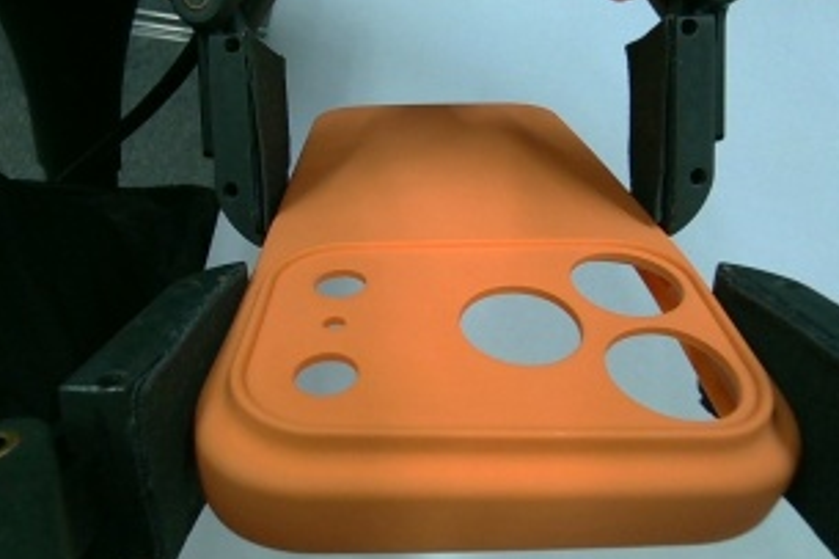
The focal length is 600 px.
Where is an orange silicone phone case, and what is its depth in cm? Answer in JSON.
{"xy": [455, 450], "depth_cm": 6.2}
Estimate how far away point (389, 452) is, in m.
0.062
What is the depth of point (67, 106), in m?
0.430
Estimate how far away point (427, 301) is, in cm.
8.2
